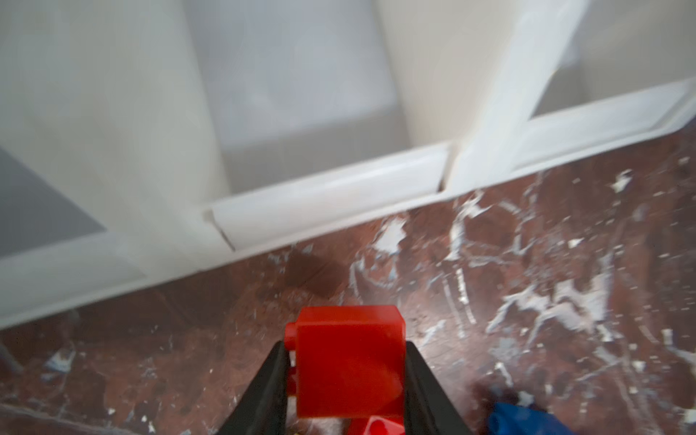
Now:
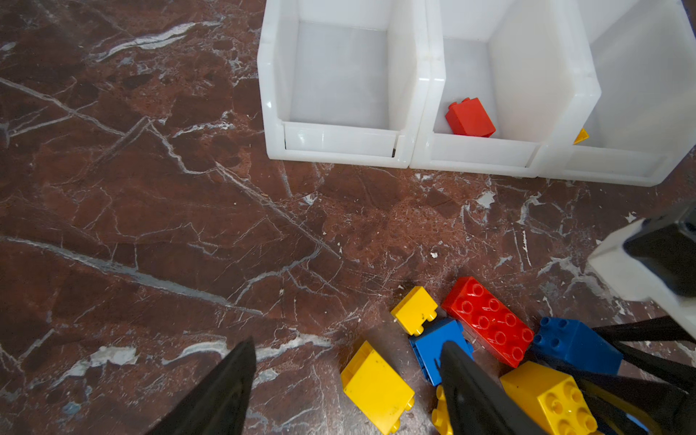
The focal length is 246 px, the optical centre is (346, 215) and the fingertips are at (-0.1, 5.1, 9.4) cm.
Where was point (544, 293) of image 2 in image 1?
[497, 357]
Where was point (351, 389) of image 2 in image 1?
out of view
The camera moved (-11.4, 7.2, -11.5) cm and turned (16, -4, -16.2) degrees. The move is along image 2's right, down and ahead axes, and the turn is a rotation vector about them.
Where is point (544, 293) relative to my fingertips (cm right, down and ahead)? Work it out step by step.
Same point in image 1: (497, 357)
Lens distortion: small
Corrected for the turn = (497, 357) rotated by (-16, 4, 16.2) degrees = (496, 539)
Shift in y = 539 - 293 = 246 px
Pixels from centre = 539 - 215 = 324 px
Depth = (focal length · move down - pixels from centre · move ahead) / shift = (246 · 7.2 - 324 · (-11.5)) / 246 = (1771.2 - (-3726)) / 246 = 5497.2 / 246 = 22.3 cm
Right of the camera ≈ 18.0 cm
Down from the camera ≈ 6.6 cm
Offset = (right, down, depth) - fingertips = (18.0, 6.6, 22.3) - (-0.1, 5.1, 9.4) = (18.1, 1.5, 12.9) cm
Between the fingers? no
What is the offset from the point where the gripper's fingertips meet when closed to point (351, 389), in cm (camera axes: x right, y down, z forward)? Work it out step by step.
Same point in image 1: out of view, so can't triangulate
Depth by eye ≈ 16.5 cm
Right of the camera ≈ 0.3 cm
Down from the camera ≈ 10.9 cm
Offset = (right, down, depth) - fingertips = (0.3, 10.9, 16.5) - (-0.1, 5.1, 9.4) = (0.4, 5.8, 7.1) cm
Between the fingers? no
